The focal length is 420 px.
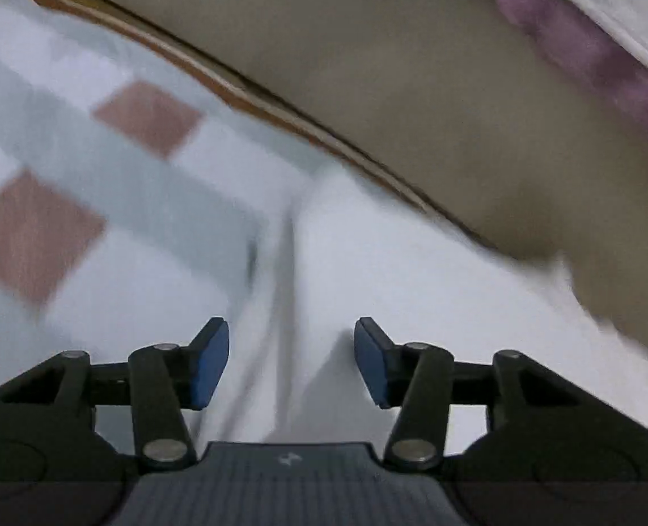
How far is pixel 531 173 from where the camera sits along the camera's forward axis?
32.1 cm

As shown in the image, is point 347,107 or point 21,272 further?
point 347,107

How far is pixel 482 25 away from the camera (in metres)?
0.252

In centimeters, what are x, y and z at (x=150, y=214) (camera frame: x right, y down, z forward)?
(-10.0, -2.8, 22.7)

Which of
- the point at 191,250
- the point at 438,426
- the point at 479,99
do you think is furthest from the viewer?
the point at 479,99

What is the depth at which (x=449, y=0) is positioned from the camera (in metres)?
0.247

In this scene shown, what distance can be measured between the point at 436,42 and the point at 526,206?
0.163m

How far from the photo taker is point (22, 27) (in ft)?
0.817

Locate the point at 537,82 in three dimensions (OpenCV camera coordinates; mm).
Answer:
(166, -133, 268)

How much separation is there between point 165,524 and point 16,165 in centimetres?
23.2

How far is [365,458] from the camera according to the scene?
0.063 metres

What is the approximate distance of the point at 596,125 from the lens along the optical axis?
27.0 centimetres

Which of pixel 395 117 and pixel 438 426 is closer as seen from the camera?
pixel 438 426

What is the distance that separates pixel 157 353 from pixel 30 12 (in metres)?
0.375

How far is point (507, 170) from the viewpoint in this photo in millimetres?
327

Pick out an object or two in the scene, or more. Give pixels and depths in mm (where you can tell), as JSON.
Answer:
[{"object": "checked bed sheet", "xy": [16, 151], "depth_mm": 194}, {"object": "white garment", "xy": [401, 275]}]

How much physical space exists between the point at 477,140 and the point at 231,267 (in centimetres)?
22.3

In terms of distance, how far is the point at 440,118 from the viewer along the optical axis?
0.317 m
